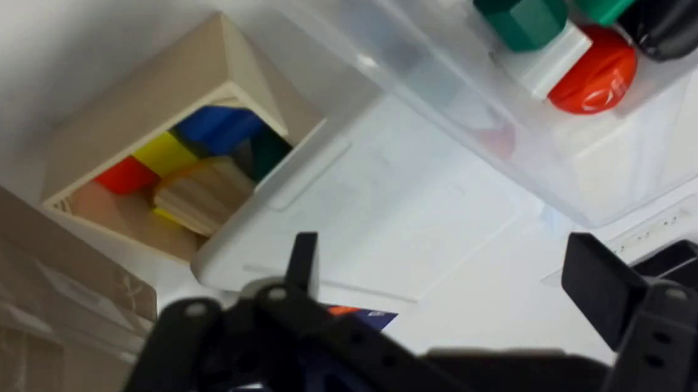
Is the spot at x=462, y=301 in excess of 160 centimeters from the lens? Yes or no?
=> no
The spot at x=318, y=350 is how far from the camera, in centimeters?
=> 9.0 centimeters
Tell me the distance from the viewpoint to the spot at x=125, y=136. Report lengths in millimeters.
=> 233 millimeters
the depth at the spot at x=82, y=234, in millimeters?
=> 361 millimeters
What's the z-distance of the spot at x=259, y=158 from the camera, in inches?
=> 11.5 inches
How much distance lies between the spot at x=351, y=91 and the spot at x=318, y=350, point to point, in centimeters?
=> 24.1 centimeters
